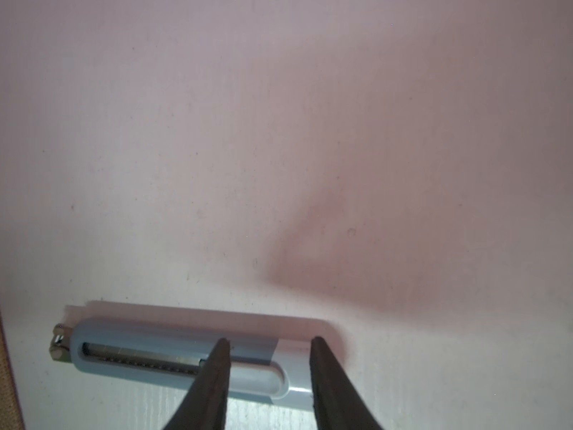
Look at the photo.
1. What is the distance between the camera and point (251, 42)? (in centimetres) Roughly is fine. Format: JSON
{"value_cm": 12}
2. Distance of the art knife at (144, 353) from camera < 20 cm? Format: JSON
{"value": true}
3. What depth would a depth sensor at the camera report for point (497, 211)? (in centimetres) Roughly is fine. Format: JSON
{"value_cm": 11}
